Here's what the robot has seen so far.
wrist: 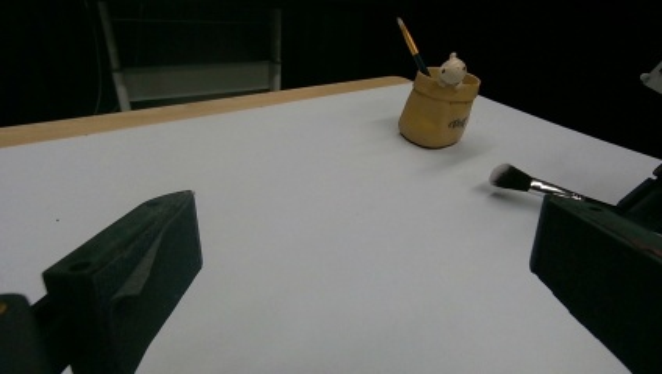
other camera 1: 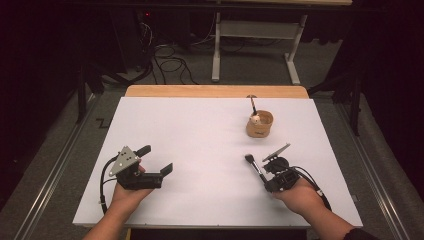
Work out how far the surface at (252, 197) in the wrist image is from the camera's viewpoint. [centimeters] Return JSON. {"result_cm": 28.8}
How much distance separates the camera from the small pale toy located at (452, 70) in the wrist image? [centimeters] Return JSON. {"result_cm": 34.7}
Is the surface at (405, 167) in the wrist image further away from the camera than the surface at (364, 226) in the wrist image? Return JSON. {"result": true}
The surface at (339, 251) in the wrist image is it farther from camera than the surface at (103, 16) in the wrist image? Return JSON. {"result": false}
